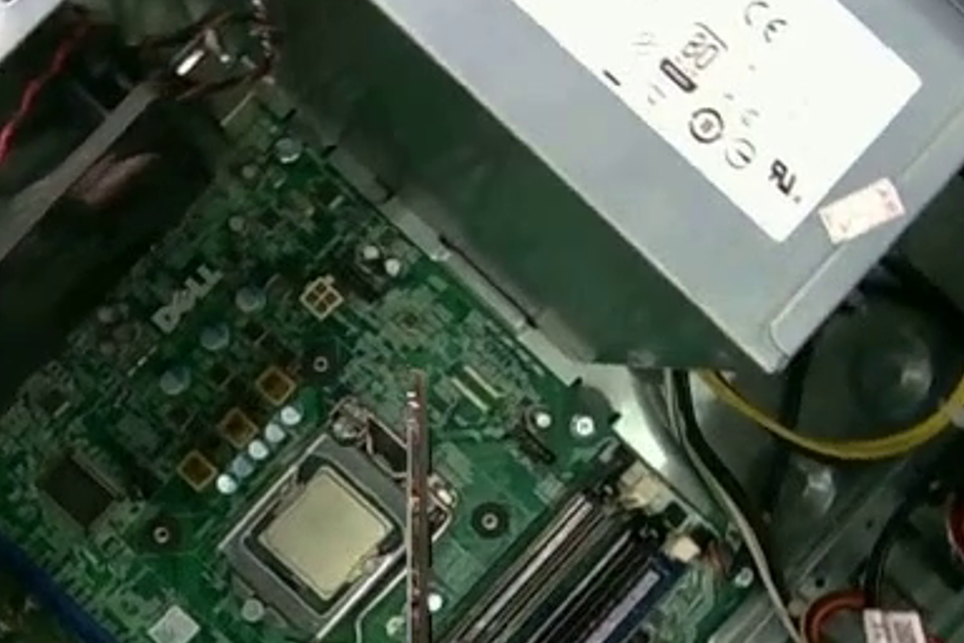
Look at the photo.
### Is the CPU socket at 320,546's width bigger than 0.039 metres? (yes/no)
Yes.

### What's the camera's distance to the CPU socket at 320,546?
Around 0.317 metres.

